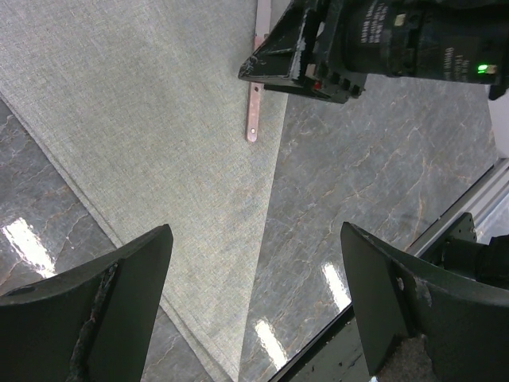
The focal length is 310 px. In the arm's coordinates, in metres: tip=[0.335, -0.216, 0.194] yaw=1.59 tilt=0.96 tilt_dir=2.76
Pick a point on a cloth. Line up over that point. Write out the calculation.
Cloth: pixel (124, 87)
Going straight down, the gripper lands at: (167, 208)
Offset right in the image ≈ -0.039 m
Offset up in the image ≈ 0.112 m
Image right, in the arm's axes = (cos(yaw), sin(yaw)) = (cos(1.59), sin(1.59)) = (-0.019, 1.000)
Image up, in the arm's axes = (-sin(yaw), cos(yaw)) = (-1.000, -0.019)
Move = offset right · image right + offset up · image up = -0.039 · (-0.019, 1.000) + 0.112 · (-1.000, -0.019) = (-0.111, -0.041) m
Goal = tip + move = (0.335, -0.216) + (-0.111, -0.041) = (0.224, -0.257) m
Length of the move = √((-0.111)² + (-0.041)²) = 0.118 m
Already lined up (within 0.02 m)? 0.118 ≥ 0.02, so no
